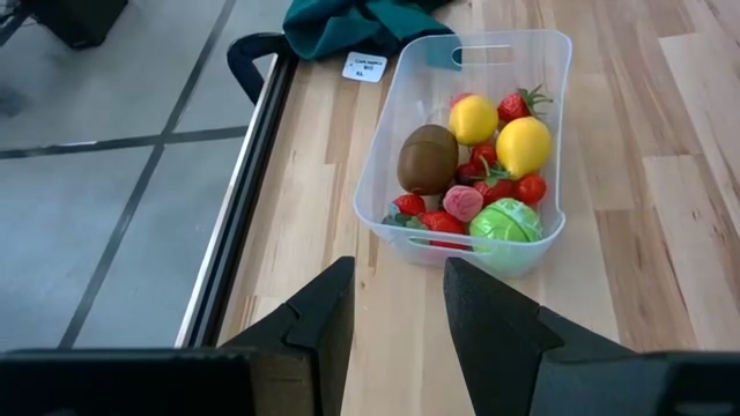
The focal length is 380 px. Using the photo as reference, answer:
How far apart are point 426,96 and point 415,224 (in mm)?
169

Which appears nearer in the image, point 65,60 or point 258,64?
point 258,64

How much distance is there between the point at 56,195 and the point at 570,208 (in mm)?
2527

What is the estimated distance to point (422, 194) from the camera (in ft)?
1.06

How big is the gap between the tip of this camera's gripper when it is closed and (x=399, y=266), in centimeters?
21.3

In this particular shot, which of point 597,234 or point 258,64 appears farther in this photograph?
point 258,64

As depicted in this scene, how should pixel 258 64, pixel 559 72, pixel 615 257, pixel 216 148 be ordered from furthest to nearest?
1. pixel 216 148
2. pixel 258 64
3. pixel 559 72
4. pixel 615 257

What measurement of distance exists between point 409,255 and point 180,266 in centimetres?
146.7

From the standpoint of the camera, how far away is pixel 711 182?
0.28m

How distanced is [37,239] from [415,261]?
2.31m

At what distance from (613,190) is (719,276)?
0.09 m

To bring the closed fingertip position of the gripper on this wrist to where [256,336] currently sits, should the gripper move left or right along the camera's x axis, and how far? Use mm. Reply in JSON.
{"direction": "left", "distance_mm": 29}

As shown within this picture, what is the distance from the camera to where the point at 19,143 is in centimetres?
237.0

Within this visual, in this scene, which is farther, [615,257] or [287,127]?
[287,127]

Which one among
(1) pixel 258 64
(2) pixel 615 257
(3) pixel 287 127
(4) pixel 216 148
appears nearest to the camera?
(2) pixel 615 257

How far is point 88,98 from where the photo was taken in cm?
241.6

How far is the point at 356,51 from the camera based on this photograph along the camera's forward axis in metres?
0.47

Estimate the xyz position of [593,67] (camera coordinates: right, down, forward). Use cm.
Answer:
(22.0, -14.4, 36.9)

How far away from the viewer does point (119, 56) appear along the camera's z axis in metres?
2.59

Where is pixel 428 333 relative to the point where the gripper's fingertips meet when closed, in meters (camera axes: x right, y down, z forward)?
(0.033, 0.074, 0.177)

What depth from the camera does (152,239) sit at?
1639 mm

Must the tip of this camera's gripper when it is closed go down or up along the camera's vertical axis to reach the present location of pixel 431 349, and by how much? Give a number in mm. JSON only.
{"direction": "down", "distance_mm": 84}

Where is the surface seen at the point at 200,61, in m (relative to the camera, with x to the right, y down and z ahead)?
(-1.044, -0.914, 2.256)

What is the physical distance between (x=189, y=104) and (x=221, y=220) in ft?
6.55

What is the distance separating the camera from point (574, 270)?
0.920ft

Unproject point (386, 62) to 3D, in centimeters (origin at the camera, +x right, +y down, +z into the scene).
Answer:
(1.7, -18.0, 45.1)

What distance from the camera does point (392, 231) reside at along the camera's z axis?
0.888ft
